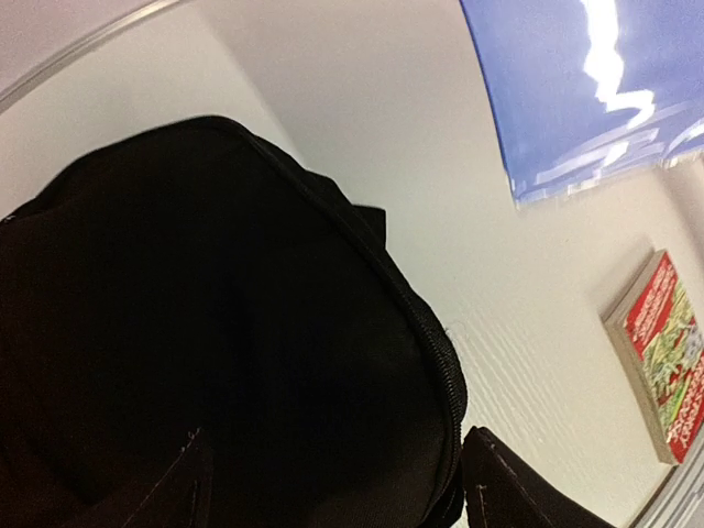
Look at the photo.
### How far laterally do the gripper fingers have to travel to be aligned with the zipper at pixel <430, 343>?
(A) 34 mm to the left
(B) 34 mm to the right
B

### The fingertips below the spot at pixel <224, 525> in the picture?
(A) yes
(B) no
B

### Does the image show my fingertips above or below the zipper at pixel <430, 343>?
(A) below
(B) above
A

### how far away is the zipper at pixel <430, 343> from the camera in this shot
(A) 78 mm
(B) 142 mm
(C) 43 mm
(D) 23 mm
B

